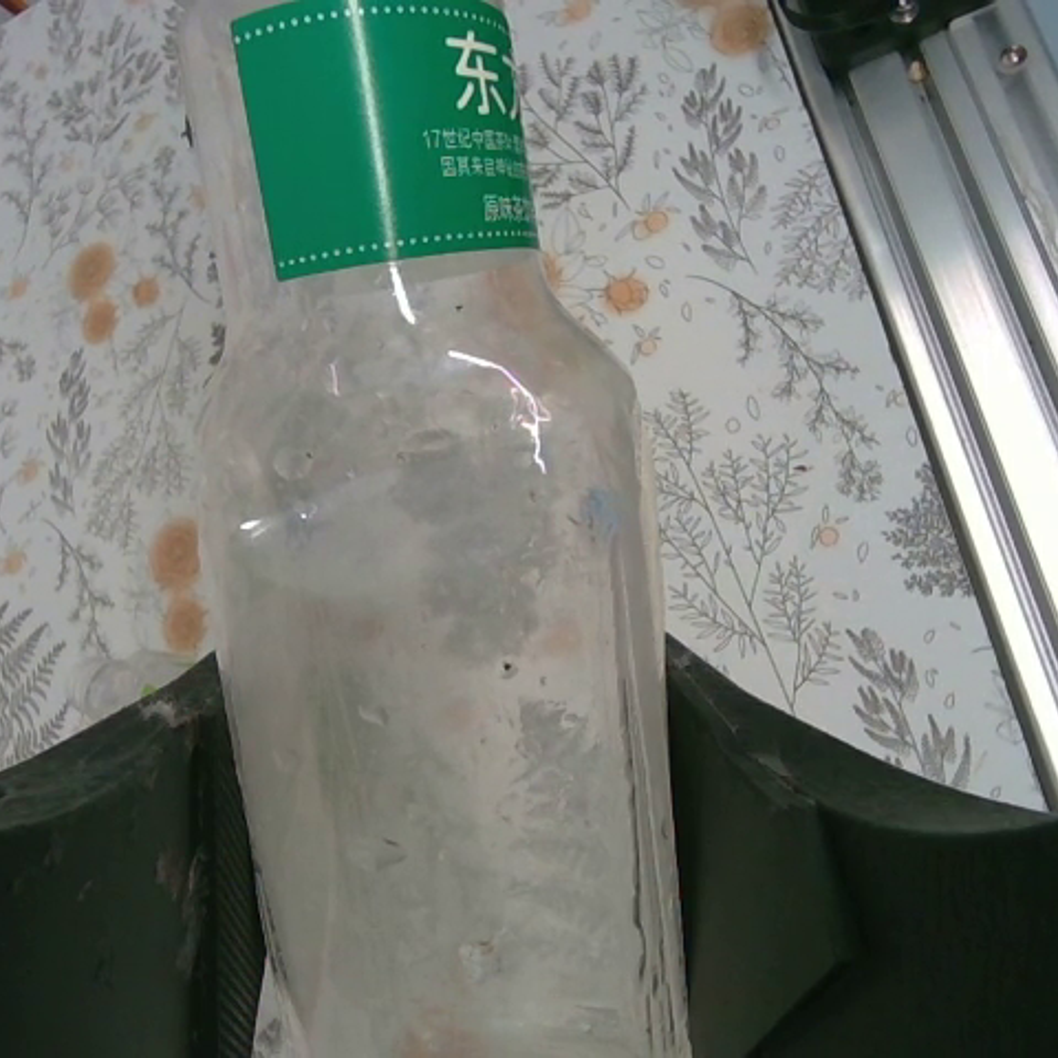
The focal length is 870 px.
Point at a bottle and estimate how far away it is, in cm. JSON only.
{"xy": [430, 549], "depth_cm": 9.1}
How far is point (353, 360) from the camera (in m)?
0.093
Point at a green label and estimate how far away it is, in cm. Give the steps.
Location: (382, 104)
Edge pixels: (254, 145), (518, 109)
Span in the image = sqrt((518 - 254)^2 + (145 - 109)^2) = 266 px
True span ≈ 3.0 cm
Depth = focal length * true span / span in the image = 870 * 3.0 / 266 = 9.8 cm
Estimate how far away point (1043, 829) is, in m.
0.045
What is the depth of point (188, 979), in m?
0.089
